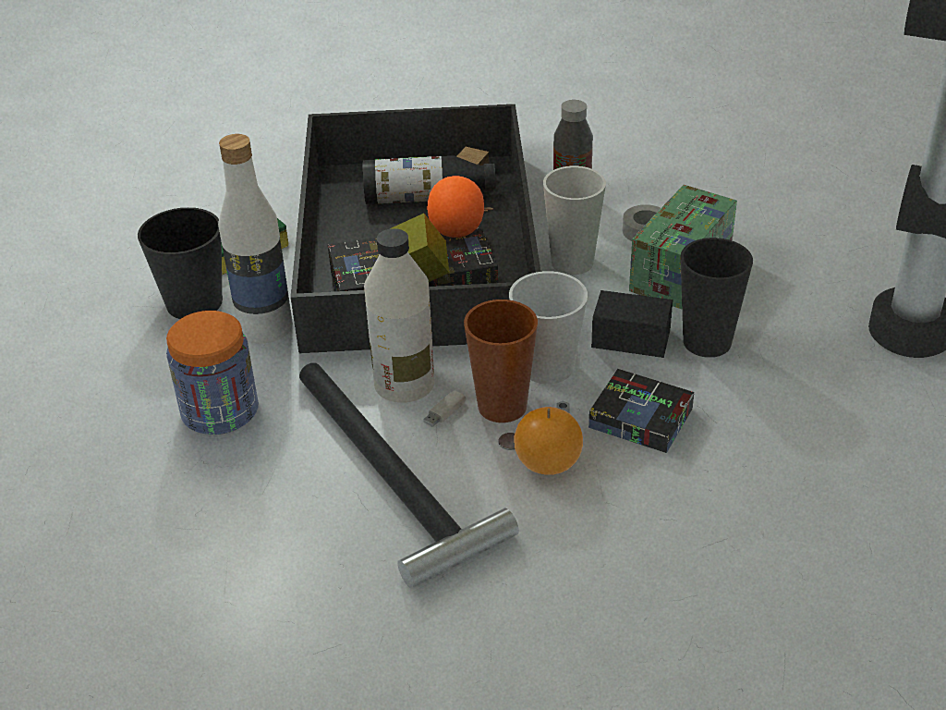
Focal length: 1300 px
viewer distance to the cup at [555, 330] ... 1.27m
larger camera distance the box at [673, 236] or the surface at [154, 197] ... the surface at [154, 197]
depth at the surface at [321, 208] ... 1.59m
distance from the cup at [555, 330] to the bottle at [418, 177] ... 0.37m
Euclidean distance the surface at [154, 197] to the box at [673, 236] ... 0.66m
the surface at [357, 348] → the surface at [365, 330] length ... 0.03m
the surface at [331, 201]–the surface at [672, 373] distance ... 0.51m
